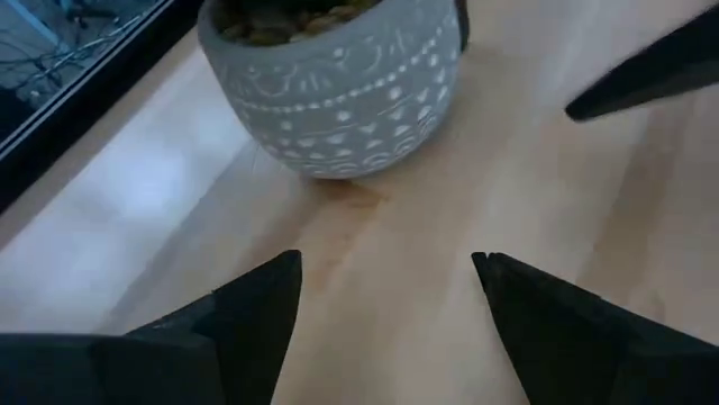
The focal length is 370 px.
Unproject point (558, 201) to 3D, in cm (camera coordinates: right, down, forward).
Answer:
(7.7, -0.2, 14.3)

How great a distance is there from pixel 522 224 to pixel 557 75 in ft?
0.278

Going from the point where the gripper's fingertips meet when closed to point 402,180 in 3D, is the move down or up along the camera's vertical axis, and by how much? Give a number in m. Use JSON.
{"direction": "up", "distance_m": 0.031}

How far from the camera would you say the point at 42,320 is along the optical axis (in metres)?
0.192

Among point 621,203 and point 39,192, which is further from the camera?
point 39,192

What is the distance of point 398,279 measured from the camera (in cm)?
14.5

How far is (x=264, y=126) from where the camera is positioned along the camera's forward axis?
141 mm

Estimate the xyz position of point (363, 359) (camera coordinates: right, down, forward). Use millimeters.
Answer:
(0, 56, 133)

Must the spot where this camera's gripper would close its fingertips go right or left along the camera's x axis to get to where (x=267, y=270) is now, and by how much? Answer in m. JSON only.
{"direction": "left", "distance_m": 0.033}

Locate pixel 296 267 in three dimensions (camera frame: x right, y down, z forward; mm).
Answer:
(-18, 16, 97)

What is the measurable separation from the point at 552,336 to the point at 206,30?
5.61 inches

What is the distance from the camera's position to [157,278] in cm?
18.3

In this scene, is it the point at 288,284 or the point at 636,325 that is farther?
the point at 288,284

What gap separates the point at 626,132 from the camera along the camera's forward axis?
0.150 meters

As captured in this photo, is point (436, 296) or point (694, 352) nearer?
point (694, 352)

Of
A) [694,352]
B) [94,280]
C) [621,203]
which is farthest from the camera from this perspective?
[94,280]

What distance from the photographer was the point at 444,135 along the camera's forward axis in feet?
0.580

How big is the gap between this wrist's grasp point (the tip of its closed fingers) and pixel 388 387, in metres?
0.047

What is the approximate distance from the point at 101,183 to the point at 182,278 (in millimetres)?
118

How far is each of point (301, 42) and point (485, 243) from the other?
9.9cm

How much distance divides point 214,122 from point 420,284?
0.178 meters

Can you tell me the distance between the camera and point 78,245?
21.5 centimetres

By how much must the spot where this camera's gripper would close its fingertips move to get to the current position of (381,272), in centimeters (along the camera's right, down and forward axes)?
(-0.3, 0.8, 3.9)

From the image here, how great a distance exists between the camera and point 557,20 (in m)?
0.196

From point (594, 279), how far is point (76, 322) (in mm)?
236

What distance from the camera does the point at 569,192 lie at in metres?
0.143

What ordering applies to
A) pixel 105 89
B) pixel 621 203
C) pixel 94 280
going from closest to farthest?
pixel 621 203
pixel 94 280
pixel 105 89
